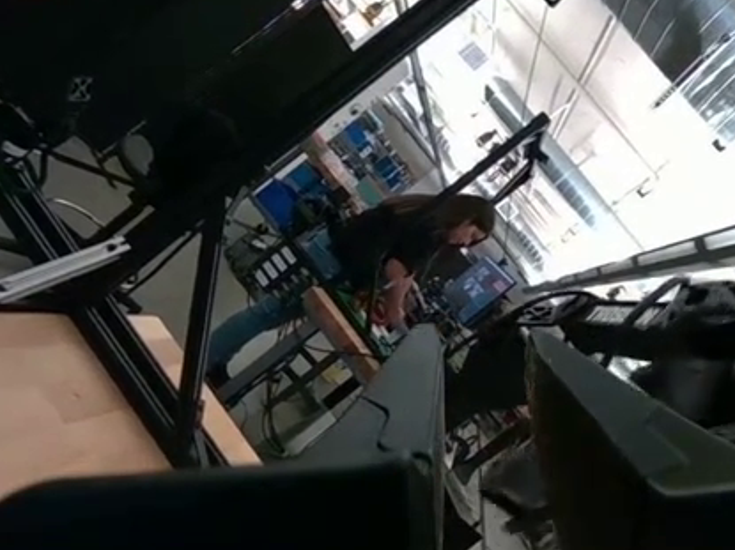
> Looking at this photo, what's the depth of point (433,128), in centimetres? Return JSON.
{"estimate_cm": 453.3}
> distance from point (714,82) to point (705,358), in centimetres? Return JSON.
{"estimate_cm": 269.1}
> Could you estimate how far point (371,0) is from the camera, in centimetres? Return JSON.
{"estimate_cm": 377.5}
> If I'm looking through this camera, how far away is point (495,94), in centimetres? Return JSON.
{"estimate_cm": 446.5}
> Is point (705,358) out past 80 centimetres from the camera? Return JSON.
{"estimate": false}
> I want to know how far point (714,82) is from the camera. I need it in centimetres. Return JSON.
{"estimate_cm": 244.7}
